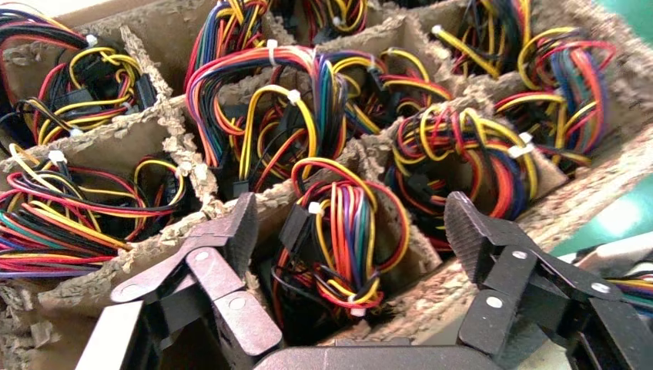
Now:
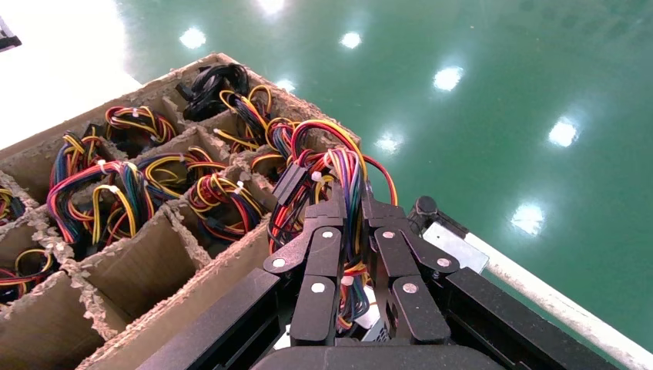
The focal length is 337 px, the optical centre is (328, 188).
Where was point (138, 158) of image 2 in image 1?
[317, 50]
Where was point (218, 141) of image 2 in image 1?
[439, 49]
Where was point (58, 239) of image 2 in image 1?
[197, 157]
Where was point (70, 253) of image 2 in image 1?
[213, 185]
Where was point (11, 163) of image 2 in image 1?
[140, 17]
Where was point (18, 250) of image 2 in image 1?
[140, 155]
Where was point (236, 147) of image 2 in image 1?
[462, 66]
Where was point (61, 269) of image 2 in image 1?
[203, 212]
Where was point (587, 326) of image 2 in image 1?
out of view
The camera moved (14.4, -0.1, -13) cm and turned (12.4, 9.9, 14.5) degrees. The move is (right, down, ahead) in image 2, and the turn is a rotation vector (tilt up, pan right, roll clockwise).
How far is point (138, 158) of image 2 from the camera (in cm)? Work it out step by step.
In image 1: (317, 50)
Lens distortion: small
With the camera's turn undone = (317, 50) rotated by (-12.4, -9.9, -14.5) degrees = (236, 140)
Shift in x = 236 - 138 = 98 px
Pixels from centre = 236 - 328 = -92 px
Depth = (focal length * move right - pixels from centre * move ahead) / shift = (337 * 14.4 - (-92) * (-13)) / 98 = (4852.8 - 1196) / 98 = 3656.8 / 98 = 37.3 cm
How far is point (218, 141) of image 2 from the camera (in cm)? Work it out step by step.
In image 1: (439, 49)
Lens distortion: small
With the camera's turn undone = (439, 49) rotated by (-12.4, -9.9, -14.5) degrees = (347, 117)
Shift in x = 347 - 218 = 129 px
Pixels from centre = 347 - 328 = 19 px
Depth = (focal length * move right - pixels from centre * move ahead) / shift = (337 * 14.4 - 19 * (-13)) / 129 = (4852.8 - (-247)) / 129 = 5099.8 / 129 = 39.5 cm
